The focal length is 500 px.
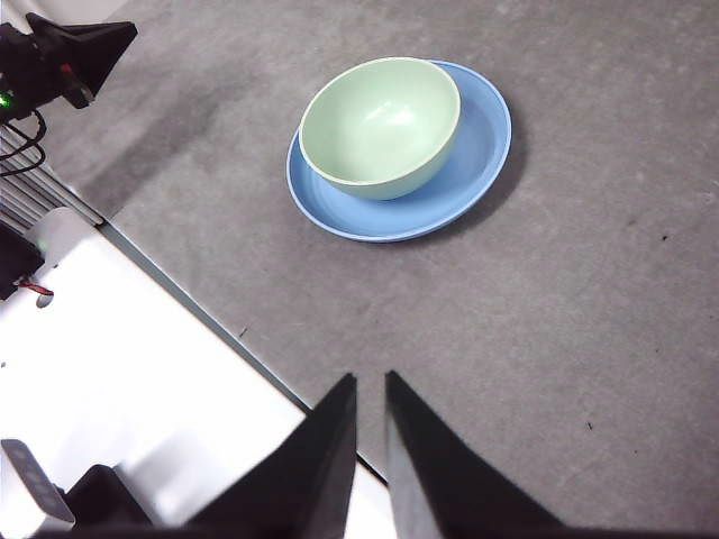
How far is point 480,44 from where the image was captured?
19.90 inches

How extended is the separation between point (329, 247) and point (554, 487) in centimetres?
24.6

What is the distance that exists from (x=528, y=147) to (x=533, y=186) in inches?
1.65

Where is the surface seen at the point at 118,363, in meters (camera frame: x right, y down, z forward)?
(-0.212, 0.081, 0.433)

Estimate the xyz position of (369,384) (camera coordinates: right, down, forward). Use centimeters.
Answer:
(0.0, 8.5, 36.9)

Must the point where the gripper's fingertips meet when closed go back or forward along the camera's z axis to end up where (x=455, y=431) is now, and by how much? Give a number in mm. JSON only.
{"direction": "forward", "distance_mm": 215}

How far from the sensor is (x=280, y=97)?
1.788ft

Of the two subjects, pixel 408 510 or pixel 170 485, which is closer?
pixel 408 510

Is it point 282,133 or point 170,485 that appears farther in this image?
point 282,133

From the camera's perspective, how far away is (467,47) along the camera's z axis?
50.7 centimetres

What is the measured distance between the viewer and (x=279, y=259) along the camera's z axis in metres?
0.44

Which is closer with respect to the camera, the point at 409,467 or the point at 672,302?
the point at 409,467

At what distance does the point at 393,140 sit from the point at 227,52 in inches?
10.94

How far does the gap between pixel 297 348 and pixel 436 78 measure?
250mm

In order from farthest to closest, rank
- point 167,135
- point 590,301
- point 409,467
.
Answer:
point 167,135 > point 590,301 > point 409,467

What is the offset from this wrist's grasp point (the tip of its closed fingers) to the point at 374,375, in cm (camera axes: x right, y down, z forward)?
(0.4, 4.9, 24.8)

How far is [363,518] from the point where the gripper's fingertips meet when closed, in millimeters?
243

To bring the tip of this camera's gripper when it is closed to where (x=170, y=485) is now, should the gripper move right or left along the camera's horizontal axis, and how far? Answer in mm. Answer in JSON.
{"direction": "left", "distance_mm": 145}

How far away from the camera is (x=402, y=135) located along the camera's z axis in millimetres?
460

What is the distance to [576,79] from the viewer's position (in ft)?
1.48

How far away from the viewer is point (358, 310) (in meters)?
0.40

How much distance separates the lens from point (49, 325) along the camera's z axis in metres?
0.47

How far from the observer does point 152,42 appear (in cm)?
65.7

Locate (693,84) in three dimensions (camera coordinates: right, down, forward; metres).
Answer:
(0.267, -0.151, 0.417)

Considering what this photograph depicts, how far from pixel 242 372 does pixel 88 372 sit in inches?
5.70

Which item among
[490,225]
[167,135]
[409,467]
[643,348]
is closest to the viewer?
[409,467]

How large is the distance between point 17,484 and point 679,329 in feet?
1.38
